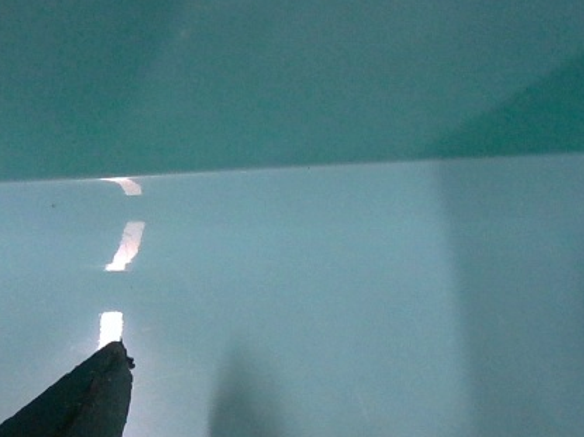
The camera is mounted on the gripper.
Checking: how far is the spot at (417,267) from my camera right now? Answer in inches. 5.0 in.
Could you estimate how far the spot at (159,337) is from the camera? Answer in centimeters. 12.8 cm.
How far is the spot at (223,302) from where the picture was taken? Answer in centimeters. 13.0 cm.
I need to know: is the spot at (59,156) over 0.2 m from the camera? No.
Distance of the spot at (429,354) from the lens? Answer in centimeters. 11.9 cm.
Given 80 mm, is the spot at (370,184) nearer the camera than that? No.
